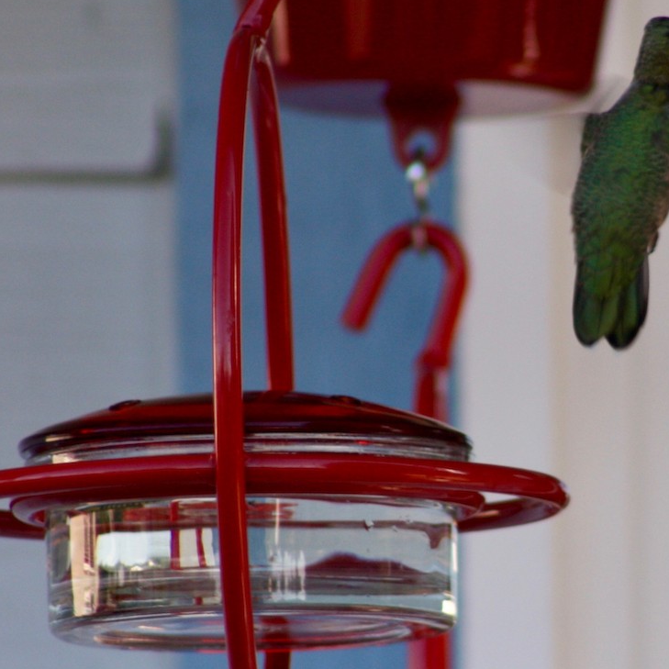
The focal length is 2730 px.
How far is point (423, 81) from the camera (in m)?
0.94
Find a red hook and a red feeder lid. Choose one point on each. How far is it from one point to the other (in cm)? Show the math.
Red hook: pixel (229, 388), depth ≈ 62.0 cm
Red feeder lid: pixel (257, 428), depth ≈ 64.4 cm
Offset in the image plane ≈ 1.1 cm
Depth offset = 64.4 − 62.0 = 2.4 cm
Straight-line distance = √(offset in the image plane² + depth offset²) = √(1.1² + 2.4²) = 2.6 cm
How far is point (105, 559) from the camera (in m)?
0.67
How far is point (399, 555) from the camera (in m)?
0.68
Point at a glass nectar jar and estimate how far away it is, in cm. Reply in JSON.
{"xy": [288, 531], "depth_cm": 66.7}
